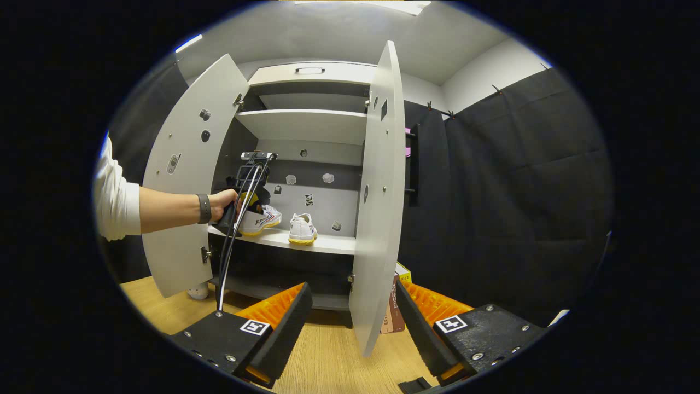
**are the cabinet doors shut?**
No, they're open.

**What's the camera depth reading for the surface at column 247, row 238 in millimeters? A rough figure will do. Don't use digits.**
four hundred twenty millimetres

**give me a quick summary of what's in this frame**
A person's arm reaches toward an open cabinet with shoes on a shelf, seen through a fisheye camera with gripper jaws in the foreground.

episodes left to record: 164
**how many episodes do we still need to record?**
There are 164 episodes left to record.

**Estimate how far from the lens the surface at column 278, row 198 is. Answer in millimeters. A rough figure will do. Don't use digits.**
seven hundred twenty millimetres

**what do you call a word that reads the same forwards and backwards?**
It's called a palindrome.

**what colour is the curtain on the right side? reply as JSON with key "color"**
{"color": "black"}

